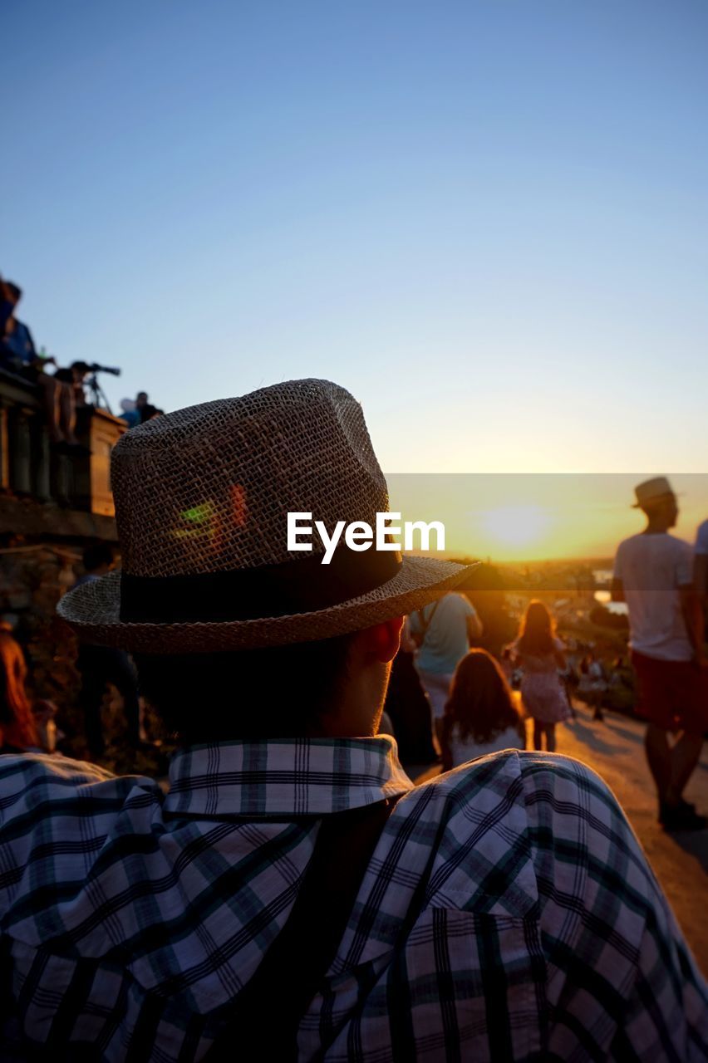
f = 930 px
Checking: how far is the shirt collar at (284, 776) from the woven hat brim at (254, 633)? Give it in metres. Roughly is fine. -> around 0.09 meters
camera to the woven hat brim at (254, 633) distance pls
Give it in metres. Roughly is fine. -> around 0.61 meters
